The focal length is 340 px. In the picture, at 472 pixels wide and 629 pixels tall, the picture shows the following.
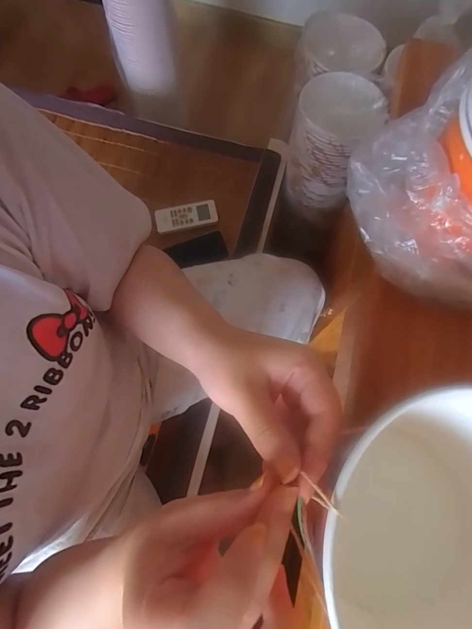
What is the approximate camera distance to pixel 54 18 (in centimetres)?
155.1

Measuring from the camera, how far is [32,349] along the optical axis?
0.859 feet

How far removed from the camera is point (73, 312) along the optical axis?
288 mm

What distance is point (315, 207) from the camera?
84.0cm

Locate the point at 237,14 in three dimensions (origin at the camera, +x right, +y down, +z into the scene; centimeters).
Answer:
(0.5, -127.0, 144.9)

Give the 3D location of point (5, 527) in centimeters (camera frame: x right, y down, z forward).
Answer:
(-17.2, 15.9, 25.6)

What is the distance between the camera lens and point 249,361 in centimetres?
21.3

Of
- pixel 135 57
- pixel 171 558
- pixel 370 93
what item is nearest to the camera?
pixel 171 558

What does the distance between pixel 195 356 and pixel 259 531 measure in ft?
0.40

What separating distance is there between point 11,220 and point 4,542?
234 millimetres

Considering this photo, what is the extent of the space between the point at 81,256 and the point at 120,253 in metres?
0.06

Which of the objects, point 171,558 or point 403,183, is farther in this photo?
point 403,183

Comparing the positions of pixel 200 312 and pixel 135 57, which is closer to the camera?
pixel 200 312

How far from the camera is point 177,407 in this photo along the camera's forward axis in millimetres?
562

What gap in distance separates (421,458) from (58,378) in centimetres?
30.7

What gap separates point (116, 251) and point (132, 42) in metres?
0.86

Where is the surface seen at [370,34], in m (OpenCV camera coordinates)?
(0.281, -0.587, 0.717)

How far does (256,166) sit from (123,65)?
53.9 centimetres

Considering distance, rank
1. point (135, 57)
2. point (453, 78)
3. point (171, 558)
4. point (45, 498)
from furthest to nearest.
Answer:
point (135, 57) → point (45, 498) → point (453, 78) → point (171, 558)

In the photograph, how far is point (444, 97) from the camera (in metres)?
0.25

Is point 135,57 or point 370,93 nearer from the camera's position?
point 370,93

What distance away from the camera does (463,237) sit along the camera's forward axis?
262mm

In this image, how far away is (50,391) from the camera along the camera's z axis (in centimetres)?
28.6
